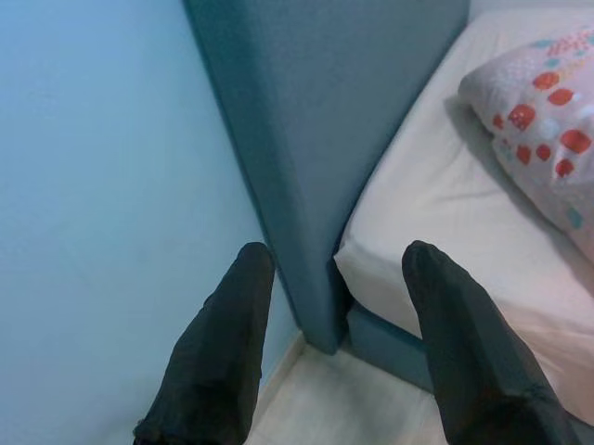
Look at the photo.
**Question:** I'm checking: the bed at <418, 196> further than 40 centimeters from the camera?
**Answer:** Yes

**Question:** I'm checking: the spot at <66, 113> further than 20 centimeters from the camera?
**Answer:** Yes

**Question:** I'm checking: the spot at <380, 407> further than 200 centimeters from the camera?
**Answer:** No

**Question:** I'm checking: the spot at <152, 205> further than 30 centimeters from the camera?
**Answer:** Yes

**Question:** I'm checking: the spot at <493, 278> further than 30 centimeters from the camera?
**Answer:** Yes

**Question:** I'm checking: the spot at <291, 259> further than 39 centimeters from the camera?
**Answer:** Yes

